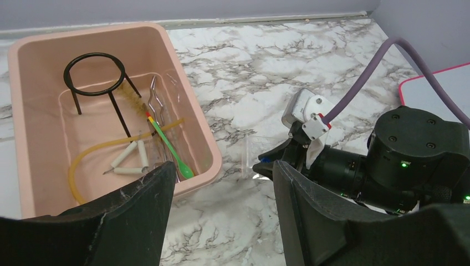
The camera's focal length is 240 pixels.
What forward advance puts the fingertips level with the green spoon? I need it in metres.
Roughly 0.139 meters.
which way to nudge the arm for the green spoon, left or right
The answer is left.
